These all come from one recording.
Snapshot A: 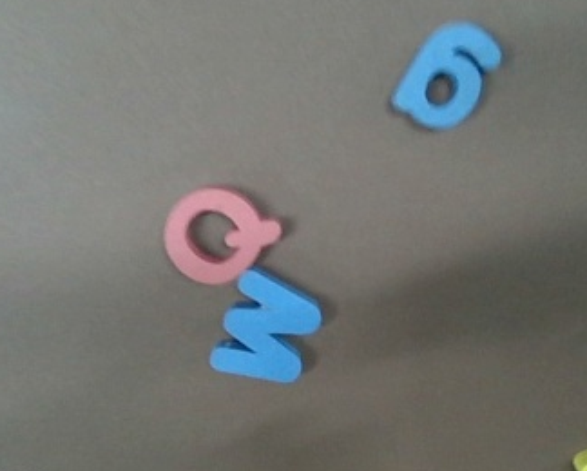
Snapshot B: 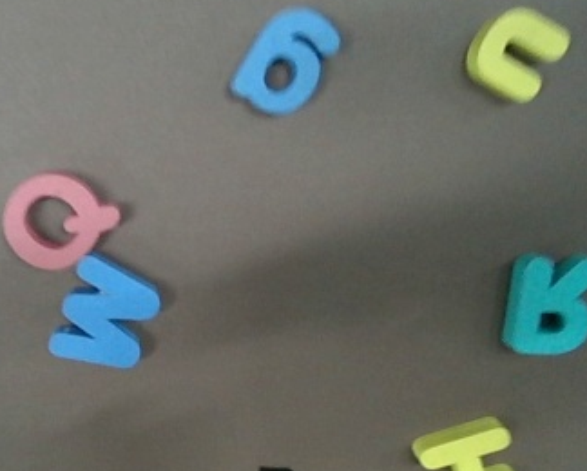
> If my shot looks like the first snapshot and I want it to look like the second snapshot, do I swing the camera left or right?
right
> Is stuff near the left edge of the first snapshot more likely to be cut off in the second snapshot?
yes
